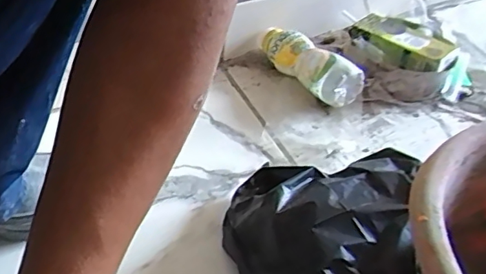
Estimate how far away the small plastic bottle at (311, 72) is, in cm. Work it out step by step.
Edge pixels: (264, 32), (359, 96)
Actual size ≈ 16.1 cm
Size in pixels = √((359 − 264)² + (96 − 32)²) = 115 px
Focal length ≈ 510 px
Depth = focal length × actual size / size in pixels = 510 × 16.1 / 115 = 71.4 cm
